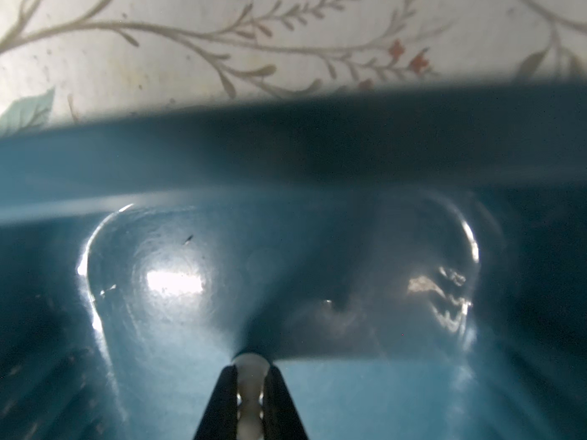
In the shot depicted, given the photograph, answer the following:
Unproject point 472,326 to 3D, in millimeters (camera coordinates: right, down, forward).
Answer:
(56, 32, 100)

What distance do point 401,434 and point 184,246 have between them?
10.8cm

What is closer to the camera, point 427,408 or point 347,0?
point 347,0

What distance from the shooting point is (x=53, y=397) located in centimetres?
8.0

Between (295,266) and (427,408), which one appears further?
(427,408)

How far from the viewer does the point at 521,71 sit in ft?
0.264

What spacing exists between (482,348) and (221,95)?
110 mm

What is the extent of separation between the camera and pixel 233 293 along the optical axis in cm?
9.1

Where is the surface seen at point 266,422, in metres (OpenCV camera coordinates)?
(-0.007, 0.048, 0.071)

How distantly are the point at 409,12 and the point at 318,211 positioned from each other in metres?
0.050

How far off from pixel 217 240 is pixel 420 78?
0.069 m

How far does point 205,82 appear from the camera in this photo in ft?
0.242

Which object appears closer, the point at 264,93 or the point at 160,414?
the point at 264,93

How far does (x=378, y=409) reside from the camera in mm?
111

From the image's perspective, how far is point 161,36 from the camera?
0.227ft

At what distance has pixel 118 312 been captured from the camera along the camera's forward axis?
3.53 inches

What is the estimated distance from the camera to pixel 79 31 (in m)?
0.067

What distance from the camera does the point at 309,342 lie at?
0.100 meters

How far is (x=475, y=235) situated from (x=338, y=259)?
1.52 inches

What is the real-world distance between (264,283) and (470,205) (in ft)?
0.204

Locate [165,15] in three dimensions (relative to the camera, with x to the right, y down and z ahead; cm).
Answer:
(-3.3, -4.9, 6.8)
